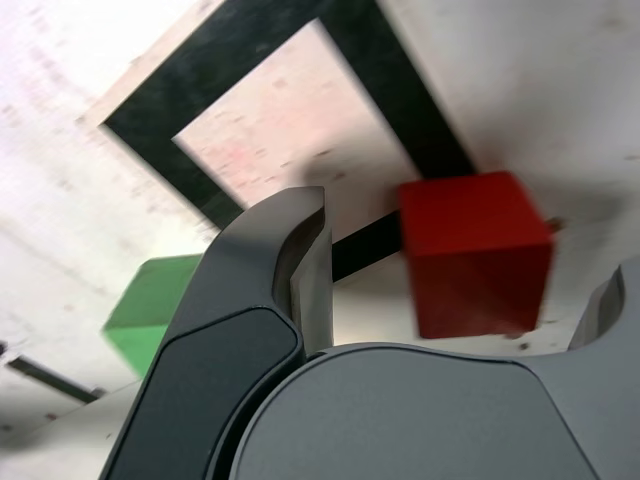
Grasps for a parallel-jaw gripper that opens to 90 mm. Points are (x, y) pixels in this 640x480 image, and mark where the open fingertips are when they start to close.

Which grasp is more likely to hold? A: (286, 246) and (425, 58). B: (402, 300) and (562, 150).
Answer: B

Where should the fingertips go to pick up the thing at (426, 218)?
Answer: [[381, 282], [569, 187]]

